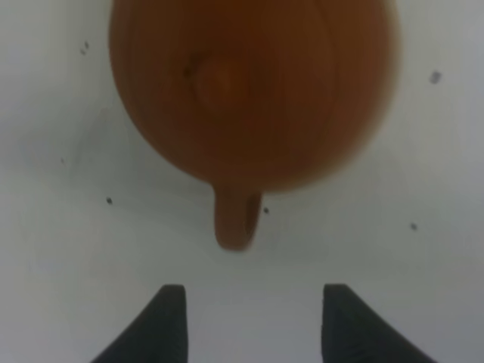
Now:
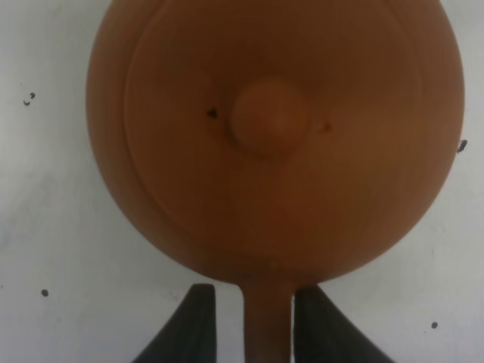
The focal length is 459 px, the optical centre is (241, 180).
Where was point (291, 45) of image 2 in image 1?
out of view
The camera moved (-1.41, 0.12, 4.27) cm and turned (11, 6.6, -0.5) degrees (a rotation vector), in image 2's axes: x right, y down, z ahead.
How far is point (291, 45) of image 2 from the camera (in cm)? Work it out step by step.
In image 1: out of view, so can't triangulate
Depth by eye ≈ 11.4 cm
